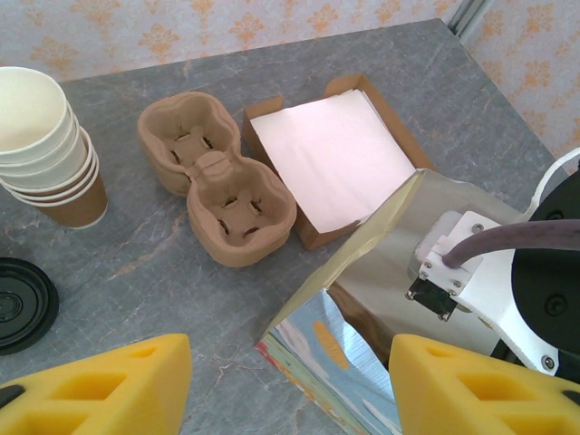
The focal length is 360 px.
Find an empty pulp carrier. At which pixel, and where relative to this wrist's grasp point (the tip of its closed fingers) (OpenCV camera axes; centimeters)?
(217,177), offset (-7.6, -8.0, 30.0)

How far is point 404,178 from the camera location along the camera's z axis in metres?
0.513

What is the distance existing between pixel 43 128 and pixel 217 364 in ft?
0.973

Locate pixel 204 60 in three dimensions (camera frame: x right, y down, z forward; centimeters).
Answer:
(-13.4, -26.1, 58.5)

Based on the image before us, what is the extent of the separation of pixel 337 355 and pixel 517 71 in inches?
30.11

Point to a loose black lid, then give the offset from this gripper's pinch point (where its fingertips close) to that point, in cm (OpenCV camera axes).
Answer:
[19,304], offset (-26.8, 5.1, 26.1)

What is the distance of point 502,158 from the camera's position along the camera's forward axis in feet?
2.003

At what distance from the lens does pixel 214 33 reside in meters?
0.565

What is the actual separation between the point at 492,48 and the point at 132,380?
2.954 feet

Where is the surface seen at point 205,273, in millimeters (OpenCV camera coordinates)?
(-99, 67, 438)

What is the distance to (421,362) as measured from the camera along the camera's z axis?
0.074 metres

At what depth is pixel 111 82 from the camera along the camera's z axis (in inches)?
21.04

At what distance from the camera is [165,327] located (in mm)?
404

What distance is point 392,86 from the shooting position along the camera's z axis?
637 millimetres

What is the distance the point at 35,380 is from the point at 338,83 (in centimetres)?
55.2

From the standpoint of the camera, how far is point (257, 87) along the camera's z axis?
0.580 m

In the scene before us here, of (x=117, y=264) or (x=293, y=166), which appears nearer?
(x=117, y=264)

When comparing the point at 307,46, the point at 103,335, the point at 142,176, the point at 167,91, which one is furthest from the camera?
the point at 307,46

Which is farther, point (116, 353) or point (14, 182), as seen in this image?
point (14, 182)
